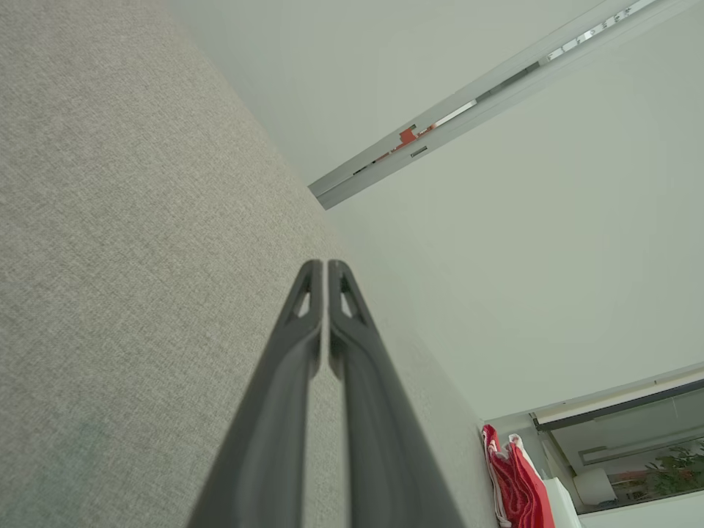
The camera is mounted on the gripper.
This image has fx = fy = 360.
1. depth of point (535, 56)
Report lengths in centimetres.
64.7 centimetres
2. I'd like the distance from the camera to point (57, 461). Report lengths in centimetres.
12.9 centimetres
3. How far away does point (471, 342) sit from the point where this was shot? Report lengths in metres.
1.072 metres
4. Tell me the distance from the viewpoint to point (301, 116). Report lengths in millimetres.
716 millimetres
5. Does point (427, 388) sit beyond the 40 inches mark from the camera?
no
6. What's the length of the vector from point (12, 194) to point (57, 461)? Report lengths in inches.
4.7 inches
